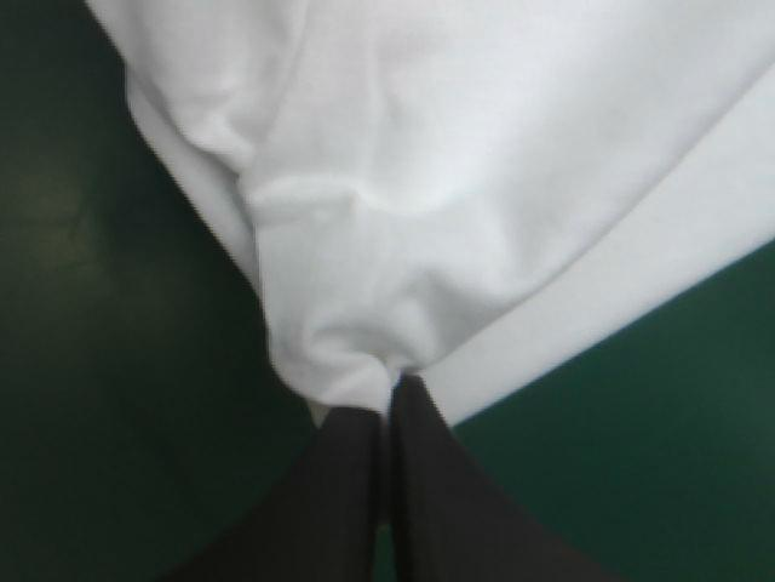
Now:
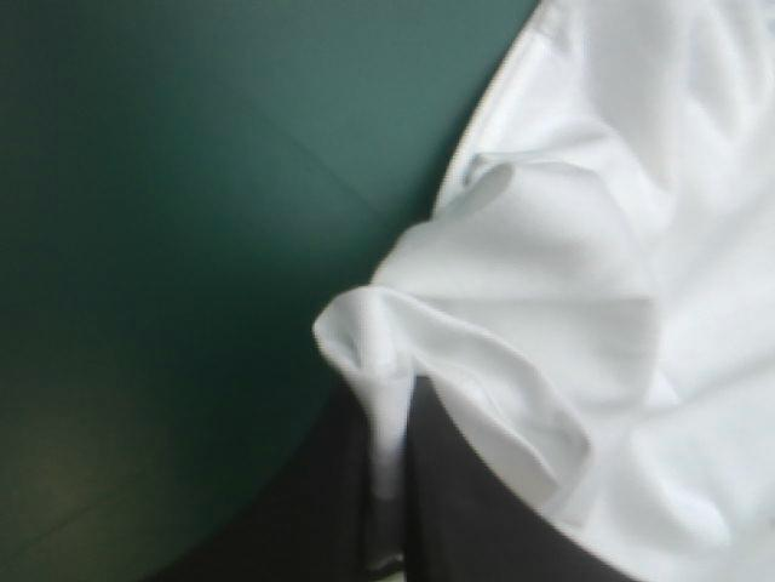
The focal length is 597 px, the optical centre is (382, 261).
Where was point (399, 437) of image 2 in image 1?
moved
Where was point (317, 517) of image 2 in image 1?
on the gripper
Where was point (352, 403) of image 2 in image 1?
on the gripper
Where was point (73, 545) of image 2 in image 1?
out of view
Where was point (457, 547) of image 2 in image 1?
on the gripper
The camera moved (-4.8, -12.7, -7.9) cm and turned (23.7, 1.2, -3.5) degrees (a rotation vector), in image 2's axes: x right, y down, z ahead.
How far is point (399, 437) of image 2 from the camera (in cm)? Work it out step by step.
In image 1: it moved, so can't triangulate
Estimated depth ~ 9.5 cm
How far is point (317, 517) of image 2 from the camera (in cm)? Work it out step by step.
In image 1: it moves with the camera, so can't triangulate
Estimated depth ~ 7.1 cm
